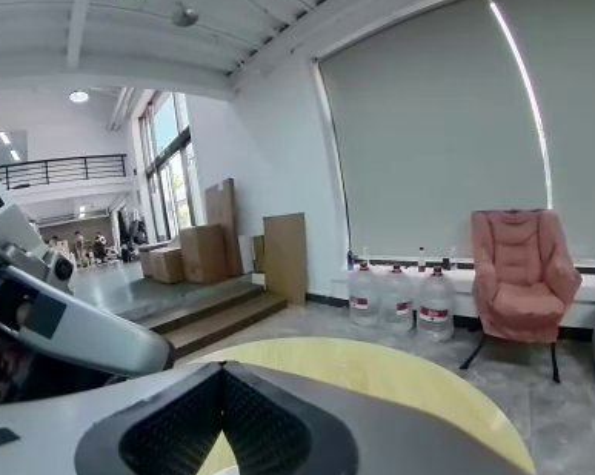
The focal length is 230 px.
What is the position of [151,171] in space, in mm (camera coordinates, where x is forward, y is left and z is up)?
(5545, 3958, 1960)

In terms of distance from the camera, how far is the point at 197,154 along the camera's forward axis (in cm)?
349.9

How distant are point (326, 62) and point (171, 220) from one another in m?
4.836

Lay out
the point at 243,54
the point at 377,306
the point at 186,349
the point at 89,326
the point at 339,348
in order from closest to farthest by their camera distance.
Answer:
the point at 89,326 < the point at 339,348 < the point at 186,349 < the point at 377,306 < the point at 243,54

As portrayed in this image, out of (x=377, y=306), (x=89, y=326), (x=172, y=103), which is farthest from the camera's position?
(x=172, y=103)

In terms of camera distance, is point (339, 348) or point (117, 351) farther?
point (339, 348)

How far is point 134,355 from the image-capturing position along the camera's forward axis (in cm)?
8.2

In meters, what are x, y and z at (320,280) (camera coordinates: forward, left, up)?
(2.487, -0.250, -0.447)

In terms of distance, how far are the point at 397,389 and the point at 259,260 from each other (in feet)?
8.806

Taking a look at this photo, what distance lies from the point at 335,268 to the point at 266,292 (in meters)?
0.874

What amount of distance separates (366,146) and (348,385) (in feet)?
7.142

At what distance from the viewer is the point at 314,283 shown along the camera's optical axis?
8.322 ft

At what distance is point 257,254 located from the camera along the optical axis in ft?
9.675

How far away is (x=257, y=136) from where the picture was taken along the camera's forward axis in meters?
2.706

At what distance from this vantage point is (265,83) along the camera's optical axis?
249.8 cm

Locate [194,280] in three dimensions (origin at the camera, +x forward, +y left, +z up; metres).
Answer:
(2.695, 1.276, -0.546)

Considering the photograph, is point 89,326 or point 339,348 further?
point 339,348

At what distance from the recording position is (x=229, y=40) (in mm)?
2004

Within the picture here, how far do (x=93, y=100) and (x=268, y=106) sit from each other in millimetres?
6828

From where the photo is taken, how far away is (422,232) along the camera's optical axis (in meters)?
1.966

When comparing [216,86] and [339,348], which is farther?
[216,86]

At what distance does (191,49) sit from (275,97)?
3.472 feet

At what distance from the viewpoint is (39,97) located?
3.191 m
